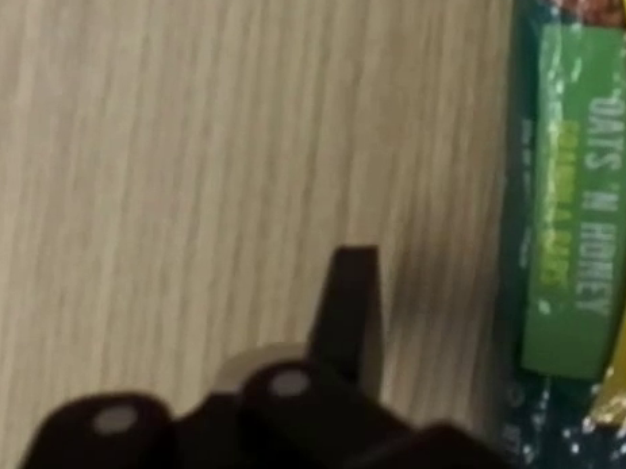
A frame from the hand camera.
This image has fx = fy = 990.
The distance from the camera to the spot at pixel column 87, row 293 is 18.2 cm.
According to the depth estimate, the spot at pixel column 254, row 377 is 11.5 cm from the camera.
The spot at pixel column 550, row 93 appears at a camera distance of 14.2 cm.
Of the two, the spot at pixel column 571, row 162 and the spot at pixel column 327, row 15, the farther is the spot at pixel column 327, row 15.
